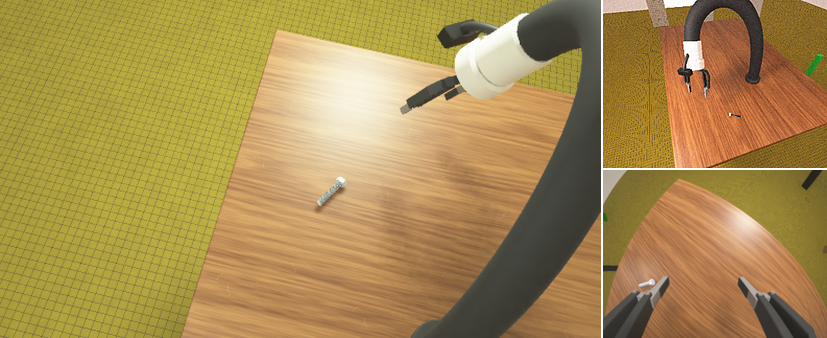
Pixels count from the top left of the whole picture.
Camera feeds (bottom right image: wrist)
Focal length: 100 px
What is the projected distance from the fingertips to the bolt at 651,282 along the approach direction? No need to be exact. Something like 10cm.
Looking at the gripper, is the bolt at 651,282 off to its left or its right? Left!
